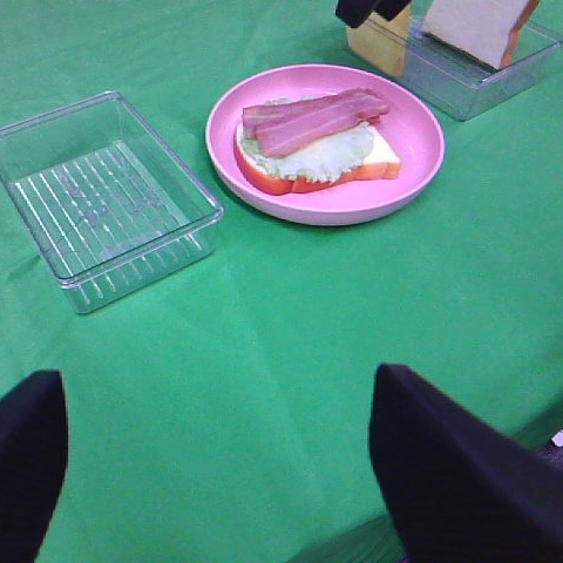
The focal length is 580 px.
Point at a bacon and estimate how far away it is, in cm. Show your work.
Pixel: (290, 128)
Endpoints: (253, 134), (388, 109)
Size in the image = √((388 − 253)² + (134 − 109)²) = 137 px
Physical size ≈ 13.2 cm
Depth = focal length × physical size ÷ size in the image = 580 × 13.2 ÷ 137 = 55.9 cm
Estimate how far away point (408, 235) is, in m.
0.482
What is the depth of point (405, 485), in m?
0.104
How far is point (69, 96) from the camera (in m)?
0.622
